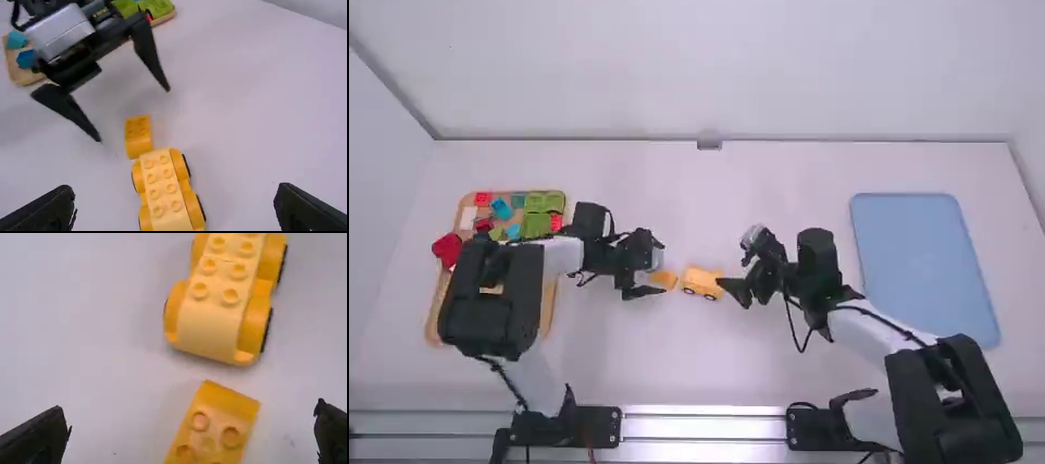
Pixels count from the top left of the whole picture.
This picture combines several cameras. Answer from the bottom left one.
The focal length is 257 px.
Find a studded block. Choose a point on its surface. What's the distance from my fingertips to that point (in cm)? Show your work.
Where the fingertips would meet: at (191, 418), depth ≈ 9.5 cm
Studded block: at (209, 438), depth ≈ 12.1 cm
Forward = object depth - fingertip depth = 12.1 - 9.5 = 2.6 cm
Right of the fingertips ≈ 0.9 cm
Down from the fingertips ≈ 1.9 cm
Straight-line distance = sqrt(forward^2 + right^2 + down^2) = sqrt(2.6^2 + 0.9^2 + 1.9^2) = 3.3 cm
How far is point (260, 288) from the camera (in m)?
0.149
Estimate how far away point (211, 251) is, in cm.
14.4
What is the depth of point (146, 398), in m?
0.154
